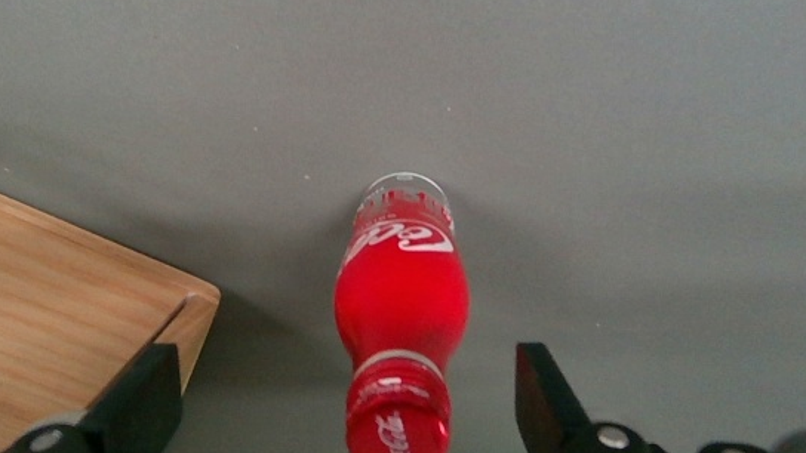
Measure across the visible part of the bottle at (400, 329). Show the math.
Physical size ≈ 4.6 cm
Endpoints: (337, 329), (465, 329)
Size in the image = 465 - 337 = 128 px
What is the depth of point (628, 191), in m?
0.32
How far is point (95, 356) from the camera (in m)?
0.23
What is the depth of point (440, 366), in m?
0.18
